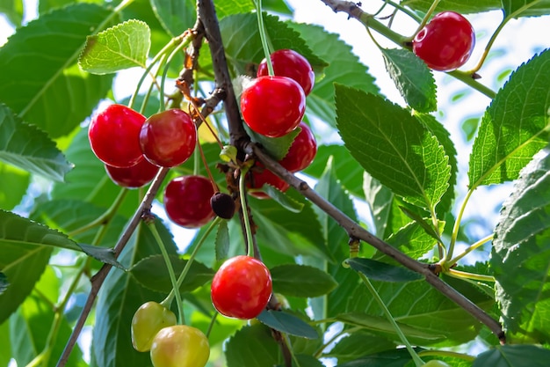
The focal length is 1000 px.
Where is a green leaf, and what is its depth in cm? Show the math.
Position in the image: (424, 309)
Edge pixels: (349, 298), (489, 307)
Size in the image = √((489 − 349)² + (307 − 298)²) = 140 px
Real size ≈ 4.7 cm
Distance = focal length × real size / size in the image = 1000 × 4.7 / 140 = 33.6 cm
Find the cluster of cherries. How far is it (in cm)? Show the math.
Position in the image: (279, 114)
Edge pixels: (265, 197), (283, 49)
Size in the image = √((283 − 265)² + (197 − 49)²) = 149 px
Real size ≈ 4.5 cm
Distance = focal length × real size / size in the image = 1000 × 4.5 / 149 = 30.2 cm
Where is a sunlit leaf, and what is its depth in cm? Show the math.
Position in the image: (117, 48)
Edge pixels: (78, 64), (150, 33)
Size in the image = √((150 − 78)² + (64 − 33)²) = 78 px
Real size ≈ 2.7 cm
Distance = focal length × real size / size in the image = 1000 × 2.7 / 78 = 34.6 cm
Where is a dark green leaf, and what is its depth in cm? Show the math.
Position in the image: (393, 146)
Edge pixels: (336, 87), (442, 194)
Size in the image = √((442 − 336)² + (194 − 87)²) = 151 px
Real size ≈ 4.6 cm
Distance = focal length × real size / size in the image = 1000 × 4.6 / 151 = 30.5 cm
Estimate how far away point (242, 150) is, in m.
0.337
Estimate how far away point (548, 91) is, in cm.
29.5
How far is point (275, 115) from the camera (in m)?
0.300
